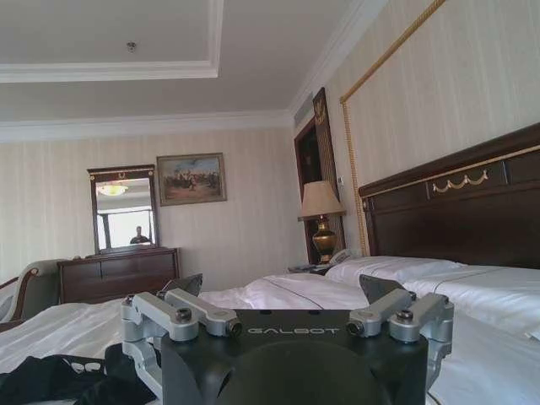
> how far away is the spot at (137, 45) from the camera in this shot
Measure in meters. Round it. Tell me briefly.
Depth: 2.7 m.
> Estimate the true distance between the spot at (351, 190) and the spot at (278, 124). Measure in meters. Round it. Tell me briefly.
It comes to 1.8 m.
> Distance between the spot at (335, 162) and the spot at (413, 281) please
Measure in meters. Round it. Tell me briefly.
I'd say 2.0 m.
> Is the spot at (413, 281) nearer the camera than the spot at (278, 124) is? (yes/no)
yes
